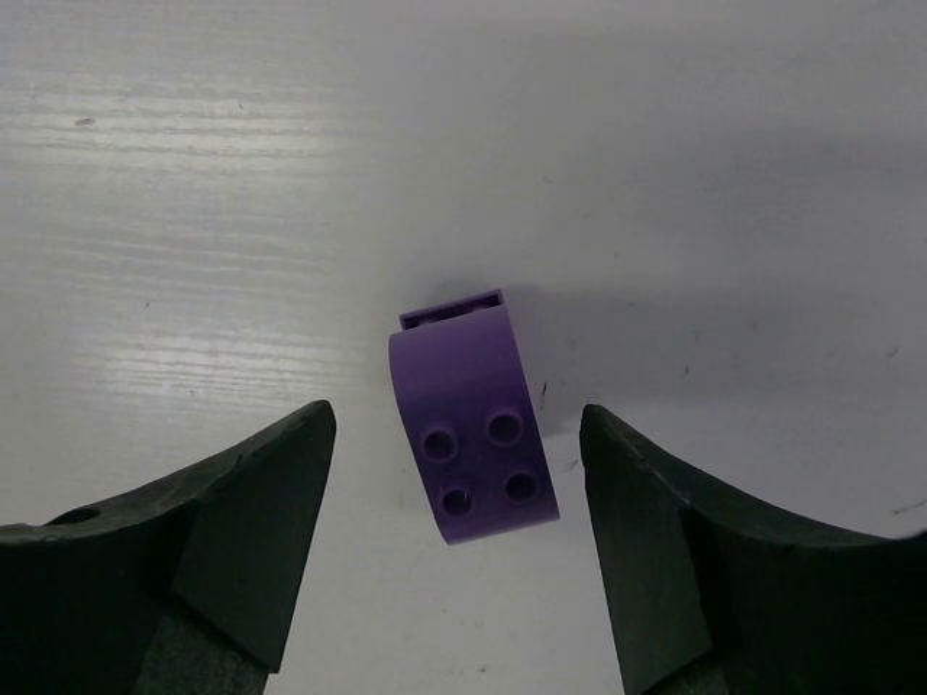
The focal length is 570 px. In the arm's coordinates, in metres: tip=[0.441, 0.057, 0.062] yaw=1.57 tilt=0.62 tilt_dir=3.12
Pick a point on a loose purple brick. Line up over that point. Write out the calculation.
Loose purple brick: pixel (465, 420)
Going straight down, the gripper lands at: (454, 415)
Offset right in the picture ≈ 0.003 m
Offset up in the picture ≈ 0.004 m
Picture right, in the arm's axes = (cos(yaw), sin(yaw)) = (cos(1.57), sin(1.57)) = (0.001, 1.000)
Picture up, in the arm's axes = (-sin(yaw), cos(yaw)) = (-1.000, 0.001)
Move = offset right × picture right + offset up × picture up = 0.003 × (0.001, 1.000) + 0.004 × (-1.000, 0.001) = (-0.004, 0.003) m
Target = tip + move = (0.441, 0.057) + (-0.004, 0.003) = (0.437, 0.060) m
Distance to move = √((-0.004)² + 0.003²) = 0.005 m
Lined up to begin with (within 0.02 m)? 0.005 < 0.02, so yes
